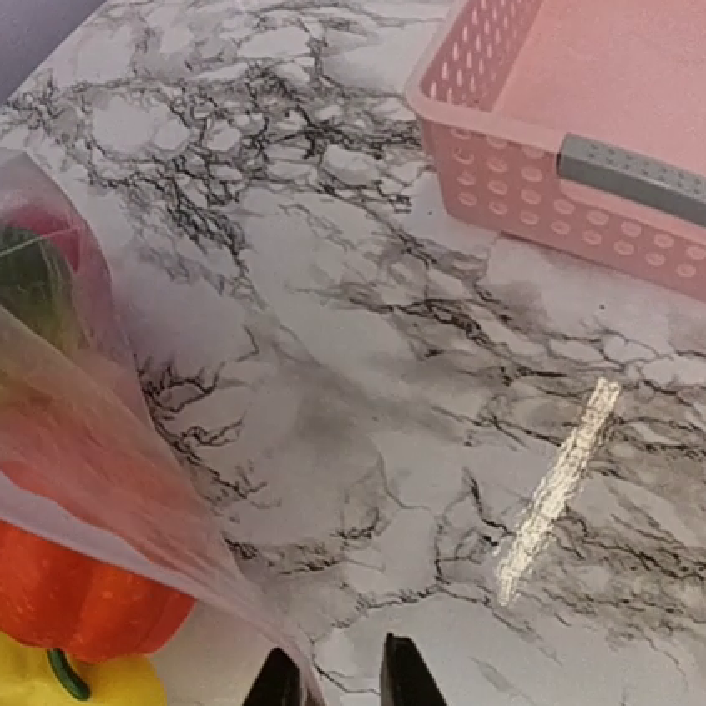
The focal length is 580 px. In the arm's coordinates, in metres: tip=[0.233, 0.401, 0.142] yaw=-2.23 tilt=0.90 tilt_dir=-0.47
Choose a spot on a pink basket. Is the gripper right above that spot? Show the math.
Pink basket: pixel (564, 97)
Spot straight below the gripper: (413, 635)
Offset right in the picture ≈ 0.109 m
Offset up in the picture ≈ 0.266 m
Picture right, in the arm's axes = (cos(yaw), sin(yaw)) = (cos(-2.23), sin(-2.23)) = (-0.612, -0.790)
Picture up, in the arm's axes = (-sin(yaw), cos(yaw)) = (0.790, -0.612)
Move = offset right * picture right + offset up * picture up = 0.109 * (-0.612, -0.790) + 0.266 * (0.790, -0.612) = (0.143, -0.249) m
Goal = tip + move = (0.233, 0.401) + (0.143, -0.249) = (0.376, 0.152) m
Distance to move = sqrt(0.143^2 + (-0.249)^2) = 0.287 m
Lined up (within 0.02 m)? 0.287 >= 0.02, so no
